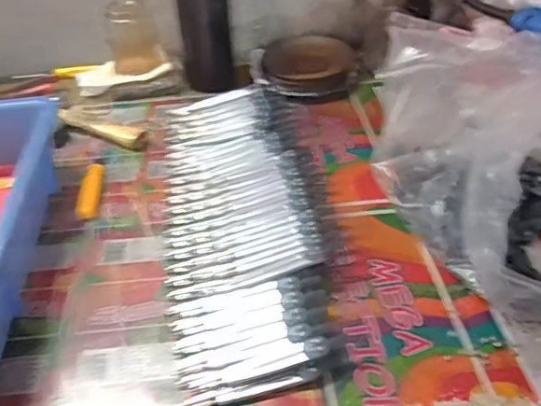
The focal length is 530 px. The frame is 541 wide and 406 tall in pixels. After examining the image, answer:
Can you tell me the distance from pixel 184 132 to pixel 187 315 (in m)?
0.255

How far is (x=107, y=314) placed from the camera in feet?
1.367

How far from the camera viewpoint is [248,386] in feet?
1.196

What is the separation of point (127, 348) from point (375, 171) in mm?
267

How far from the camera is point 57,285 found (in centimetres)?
43.5

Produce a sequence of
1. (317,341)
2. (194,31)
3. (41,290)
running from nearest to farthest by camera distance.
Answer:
1. (317,341)
2. (41,290)
3. (194,31)

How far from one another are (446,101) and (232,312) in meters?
0.302

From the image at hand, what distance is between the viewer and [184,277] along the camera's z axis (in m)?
0.436

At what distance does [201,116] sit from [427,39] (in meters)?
0.260

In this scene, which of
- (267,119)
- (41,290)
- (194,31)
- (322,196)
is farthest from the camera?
(194,31)

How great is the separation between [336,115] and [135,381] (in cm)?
39.0

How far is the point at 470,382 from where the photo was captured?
369mm

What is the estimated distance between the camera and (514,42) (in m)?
0.517

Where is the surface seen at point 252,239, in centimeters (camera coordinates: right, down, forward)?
(-1.5, 3.0, 45.1)

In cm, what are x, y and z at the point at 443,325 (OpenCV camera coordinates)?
(12.9, 9.1, 40.4)

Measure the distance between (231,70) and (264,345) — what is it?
0.405 m

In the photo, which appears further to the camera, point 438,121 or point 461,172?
point 438,121

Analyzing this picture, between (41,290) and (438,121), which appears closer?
(41,290)

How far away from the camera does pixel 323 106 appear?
65.3 centimetres

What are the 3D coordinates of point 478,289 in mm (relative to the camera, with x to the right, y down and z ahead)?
(160, 66, 417)

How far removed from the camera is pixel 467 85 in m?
0.520

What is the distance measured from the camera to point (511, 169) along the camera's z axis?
427mm

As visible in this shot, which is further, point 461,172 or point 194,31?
point 194,31
